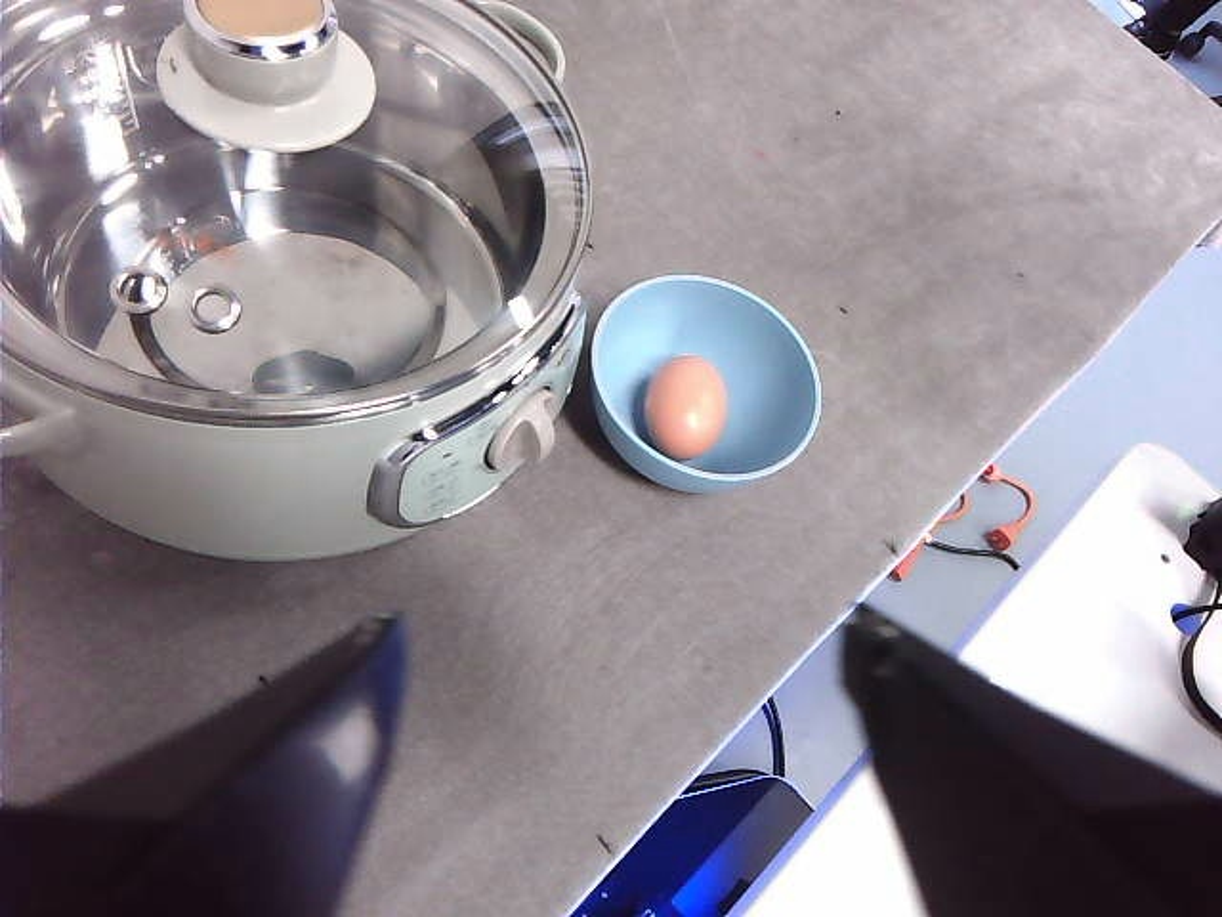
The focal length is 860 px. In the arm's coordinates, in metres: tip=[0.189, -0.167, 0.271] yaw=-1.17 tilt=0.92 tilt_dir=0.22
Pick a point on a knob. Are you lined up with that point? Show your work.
Knob: pixel (524, 440)
Going straight down, the gripper lands at: (484, 856)
Gap right in the image ≈ -0.004 m
Gap up in the image ≈ 0.137 m
Image right, in the arm's axes = (cos(yaw), sin(yaw)) = (cos(-1.17), sin(-1.17)) = (0.390, -0.921)
Image up, in the arm's axes = (-sin(yaw), cos(yaw)) = (0.921, 0.390)
Move = gap right × image right + gap up × image up = -0.004 × (0.390, -0.921) + 0.137 × (0.921, 0.390) = (0.125, 0.057) m
Goal = tip + move = (0.189, -0.167) + (0.125, 0.057) = (0.314, -0.110) m
Length of the move = √(0.125² + 0.057²) = 0.137 m
Lined up (within 0.02 m)? 0.137 ≥ 0.02, so no
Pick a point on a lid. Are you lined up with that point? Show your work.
Lid: pixel (201, 277)
Going straight down, the gripper lands at: (484, 856)
Gap right in the image ≈ -0.152 m
Gap up in the image ≈ 0.236 m
Image right, in the arm's axes = (cos(yaw), sin(yaw)) = (cos(-1.17), sin(-1.17)) = (0.390, -0.921)
Image up, in the arm's axes = (-sin(yaw), cos(yaw)) = (0.921, 0.390)
Move = gap right × image right + gap up × image up = -0.152 × (0.390, -0.921) + 0.236 × (0.921, 0.390) = (0.158, 0.232) m
Goal = tip + move = (0.189, -0.167) + (0.158, 0.232) = (0.347, 0.065) m
Length of the move = √(0.158² + 0.232²) = 0.281 m
Lined up (within 0.02 m)? 0.281 ≥ 0.02, so no
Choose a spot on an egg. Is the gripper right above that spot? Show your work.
Egg: pixel (684, 396)
Going straight down, the gripper lands at: (484, 856)
Gap right in the image ≈ 0.082 m
Gap up in the image ≈ 0.212 m
Image right, in the arm's axes = (cos(yaw), sin(yaw)) = (cos(-1.17), sin(-1.17)) = (0.390, -0.921)
Image up, in the arm's axes = (-sin(yaw), cos(yaw)) = (0.921, 0.390)
Move = gap right × image right + gap up × image up = 0.082 × (0.390, -0.921) + 0.212 × (0.921, 0.390) = (0.227, 0.007) m
Goal = tip + move = (0.189, -0.167) + (0.227, 0.007) = (0.416, -0.160) m
Length of the move = √(0.227² + 0.007²) = 0.227 m
Lined up (within 0.02 m)? 0.227 ≥ 0.02, so no
